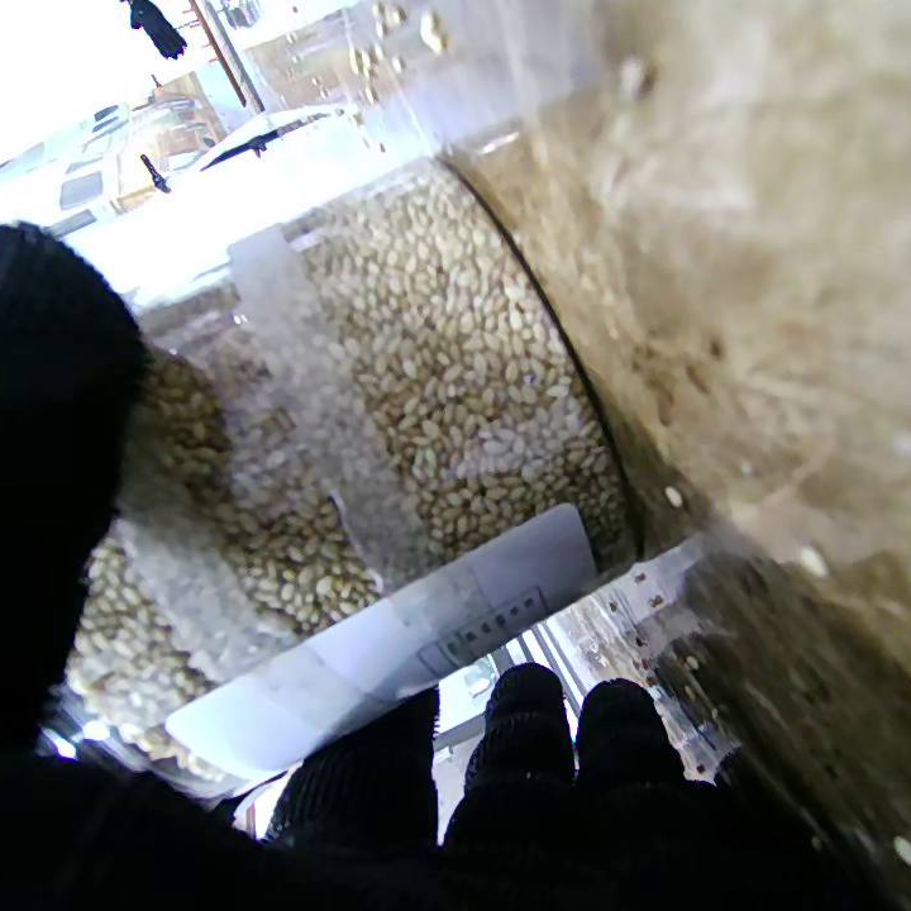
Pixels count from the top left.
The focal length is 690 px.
(1) Looking at this picture, how long is the white label? No need to be exact.
Solution: 6 cm
(2) How far from the camera would you say the white label is? No need to be exact.
Solution: 9 cm
